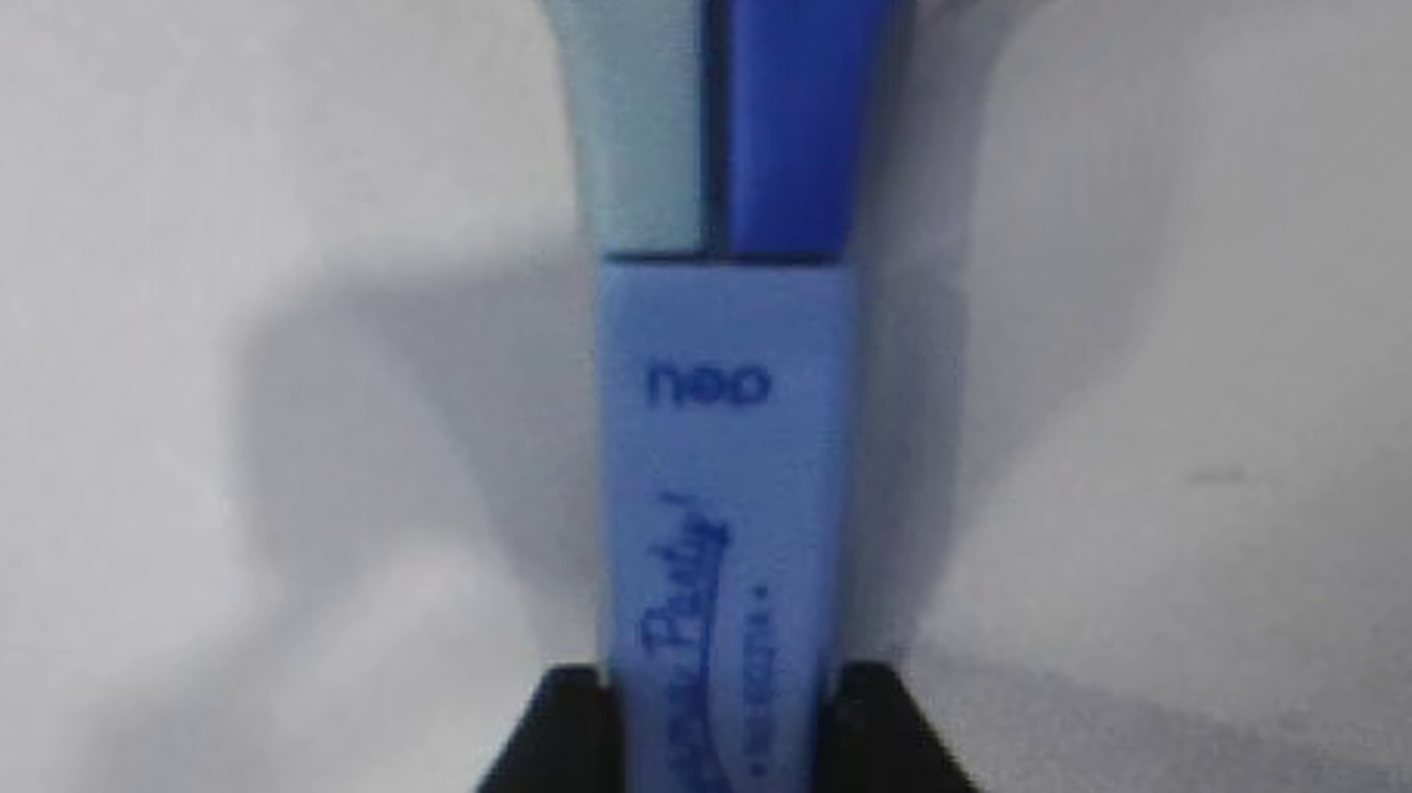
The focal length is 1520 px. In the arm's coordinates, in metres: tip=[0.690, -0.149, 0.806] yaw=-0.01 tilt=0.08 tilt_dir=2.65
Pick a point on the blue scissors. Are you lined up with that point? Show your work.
Blue scissors: at (729, 295)
Where the gripper would land: (710, 711)
Offset right in the picture ≈ 0.002 m
Offset up in the picture ≈ 0.037 m
Picture right, in the arm's axes = (cos(yaw), sin(yaw)) = (cos(-0.01), sin(-0.01)) = (1.000, -0.010)
Picture up, in the arm's axes = (-sin(yaw), cos(yaw)) = (0.010, 1.000)
Move = offset right × picture right + offset up × picture up = 0.002 × (1.000, -0.010) + 0.037 × (0.010, 1.000) = (0.002, 0.037) m
Goal = tip + move = (0.690, -0.149) + (0.002, 0.037) = (0.692, -0.112) m
Length of the move = √(0.002² + 0.037²) = 0.037 m
Lined up (within 0.02 m)? 0.037 ≥ 0.02, so no
